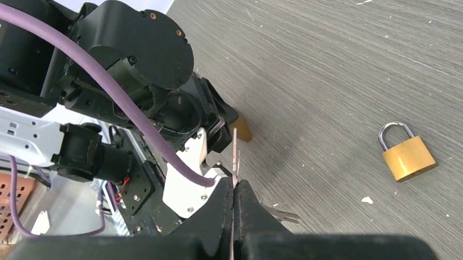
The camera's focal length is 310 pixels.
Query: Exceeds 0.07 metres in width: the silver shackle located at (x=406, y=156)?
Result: nope
